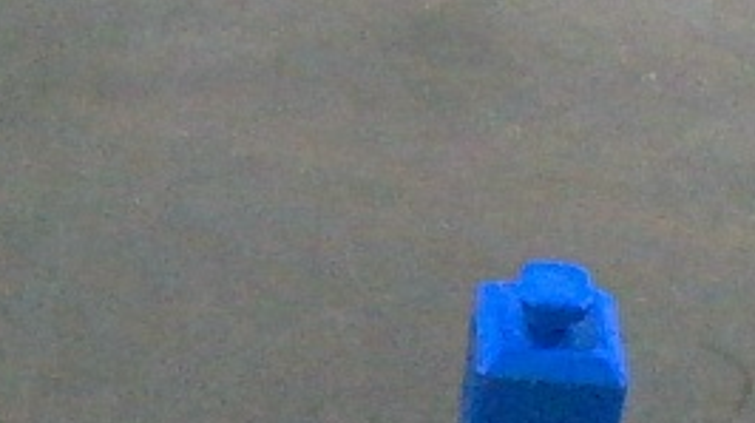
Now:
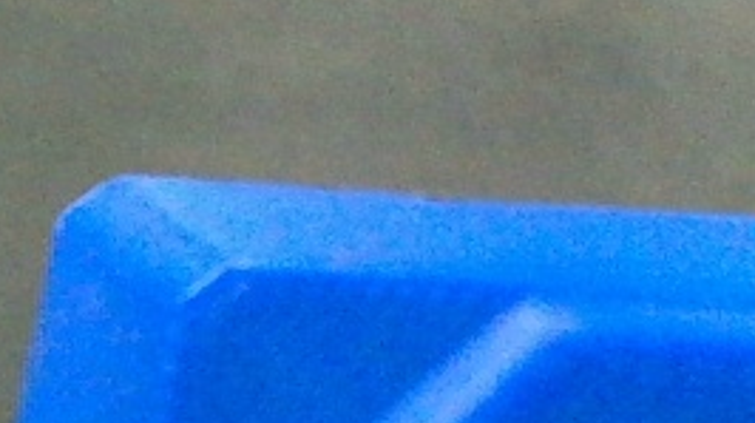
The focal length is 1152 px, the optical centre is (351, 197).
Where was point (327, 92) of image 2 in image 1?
[232, 69]
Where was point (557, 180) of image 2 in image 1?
[435, 130]
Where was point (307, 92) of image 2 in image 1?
[215, 69]
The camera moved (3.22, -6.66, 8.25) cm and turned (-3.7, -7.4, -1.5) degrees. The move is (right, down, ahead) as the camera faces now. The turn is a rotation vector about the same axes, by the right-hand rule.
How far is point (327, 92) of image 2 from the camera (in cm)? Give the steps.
Same point in image 1: (232, 69)
Lens distortion: small
Without the rotation = (232, 69) rotated by (3.7, 7.4, 1.5) degrees = (385, -7)
Disparity in y = -7 - 92 = -99 px
Pixels from centre = -7 - 197 = -204 px
Depth = (focal length · move down - pixels from centre · move ahead) / disparity = (1152 · (-6.66) - (-204) · 8.25) / (-99) = (-7672.32 - (-1683)) / (-99) = -5989.32 / (-99) = 60.5 cm
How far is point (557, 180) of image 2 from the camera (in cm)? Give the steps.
Same point in image 1: (435, 130)
Lens distortion: small
Without the rotation = (435, 130) rotated by (3.7, 7.4, 1.5) degrees = (591, 57)
Disparity in y = 57 - 180 = -123 px
Pixels from centre = 57 - 197 = -140 px
Depth = (focal length · move down - pixels from centre · move ahead) / disparity = (1152 · (-6.66) - (-140) · 8.25) / (-123) = (-7672.32 - (-1155)) / (-123) = -6517.32 / (-123) = 53.0 cm
